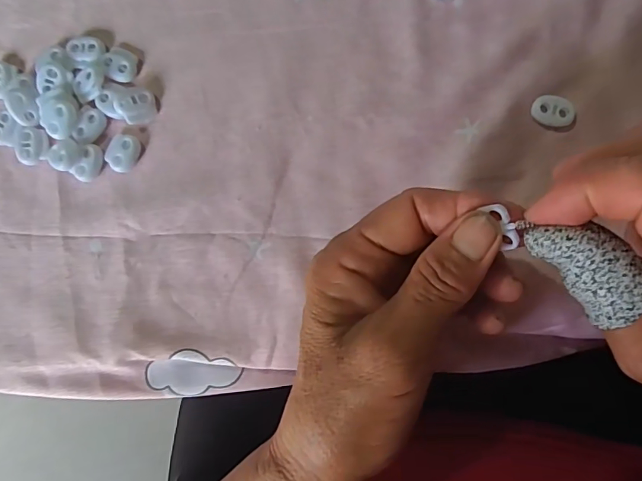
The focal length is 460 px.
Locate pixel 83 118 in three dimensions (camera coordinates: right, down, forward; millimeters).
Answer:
(-139, -72, 280)

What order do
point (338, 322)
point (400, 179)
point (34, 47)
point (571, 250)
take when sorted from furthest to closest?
point (34, 47) → point (400, 179) → point (338, 322) → point (571, 250)

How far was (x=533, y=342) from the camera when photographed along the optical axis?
0.256m

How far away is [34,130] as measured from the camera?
285 millimetres

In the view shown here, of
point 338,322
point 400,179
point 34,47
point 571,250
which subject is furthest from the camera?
point 34,47

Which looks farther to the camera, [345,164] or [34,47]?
[34,47]

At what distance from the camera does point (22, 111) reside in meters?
0.282

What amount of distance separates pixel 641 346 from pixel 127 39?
0.304 metres

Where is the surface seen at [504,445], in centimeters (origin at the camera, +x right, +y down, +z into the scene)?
(9.9, 11.1, 24.4)

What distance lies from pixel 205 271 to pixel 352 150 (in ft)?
0.359

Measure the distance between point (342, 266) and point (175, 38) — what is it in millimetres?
191

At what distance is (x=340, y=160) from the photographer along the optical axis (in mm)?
261

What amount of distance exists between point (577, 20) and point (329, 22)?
0.136 m

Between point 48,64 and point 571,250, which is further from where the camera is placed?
point 48,64

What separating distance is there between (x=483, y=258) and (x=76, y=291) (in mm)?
234

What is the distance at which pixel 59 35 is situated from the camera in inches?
11.31

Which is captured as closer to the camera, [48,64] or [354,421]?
[354,421]

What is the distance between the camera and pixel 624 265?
0.143 m

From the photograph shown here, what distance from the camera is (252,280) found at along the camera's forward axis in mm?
265

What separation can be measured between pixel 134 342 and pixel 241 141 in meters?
0.131

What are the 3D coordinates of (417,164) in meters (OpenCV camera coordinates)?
(0.054, -0.042, 0.255)

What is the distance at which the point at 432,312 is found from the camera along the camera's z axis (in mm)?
159

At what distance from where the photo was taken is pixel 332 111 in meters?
0.264
